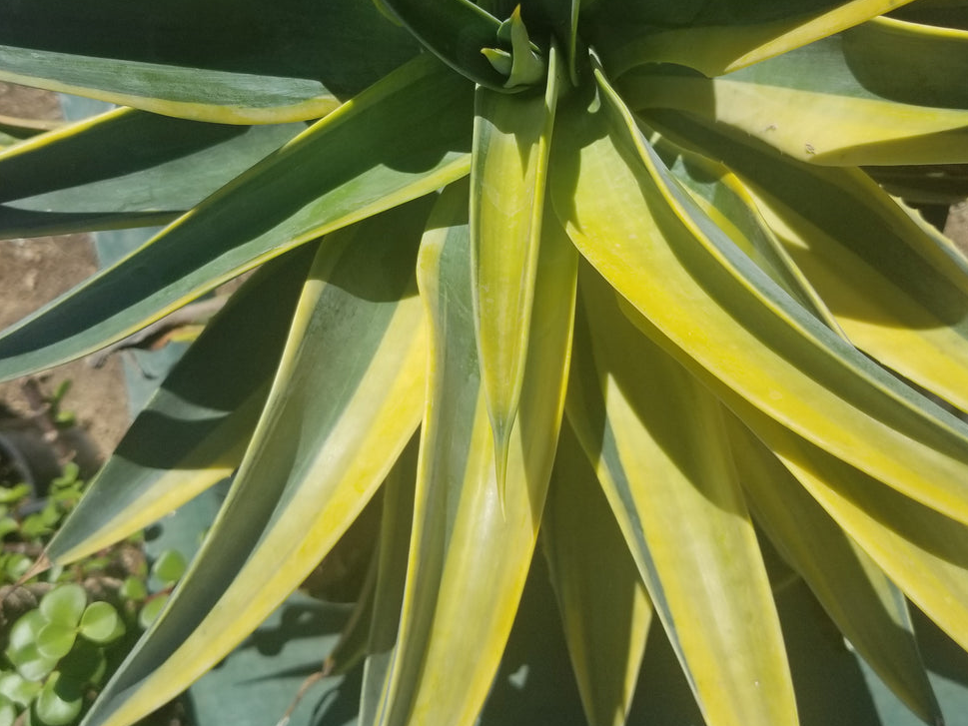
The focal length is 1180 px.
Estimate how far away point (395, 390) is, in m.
0.519
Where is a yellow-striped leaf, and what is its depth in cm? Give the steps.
Location: (508, 237)
Edges: (500, 468), (552, 50)
Size in the image = √((552 - 500)² + (468 - 50)²) = 421 px
Actual size ≈ 16.4 cm
Distance from the camera = focal length · actual size / size in the image = 1180 · 16.4 / 421 = 46.0 cm
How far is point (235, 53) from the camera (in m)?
0.504
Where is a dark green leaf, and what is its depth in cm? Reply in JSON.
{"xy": [254, 222], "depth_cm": 49.2}
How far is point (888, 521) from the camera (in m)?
0.507
